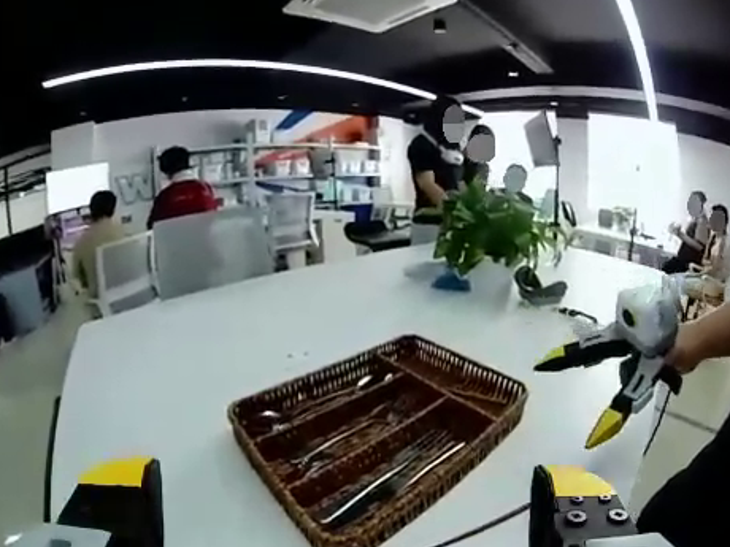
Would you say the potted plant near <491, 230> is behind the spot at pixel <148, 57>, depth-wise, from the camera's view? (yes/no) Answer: No.
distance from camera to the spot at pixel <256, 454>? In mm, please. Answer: 314
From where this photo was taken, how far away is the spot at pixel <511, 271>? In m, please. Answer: 0.935
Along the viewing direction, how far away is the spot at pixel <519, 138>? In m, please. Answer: 4.583
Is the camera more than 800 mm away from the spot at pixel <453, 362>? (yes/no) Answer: No.
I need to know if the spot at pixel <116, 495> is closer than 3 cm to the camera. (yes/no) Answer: No.
